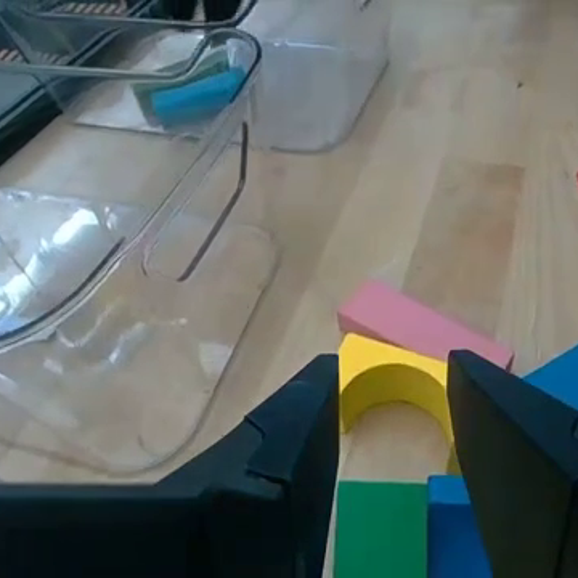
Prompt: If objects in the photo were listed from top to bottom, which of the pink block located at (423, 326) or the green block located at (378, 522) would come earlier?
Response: the pink block

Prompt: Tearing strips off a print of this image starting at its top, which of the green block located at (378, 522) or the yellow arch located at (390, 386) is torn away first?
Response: the yellow arch

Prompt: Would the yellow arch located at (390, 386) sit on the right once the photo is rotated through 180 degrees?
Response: no

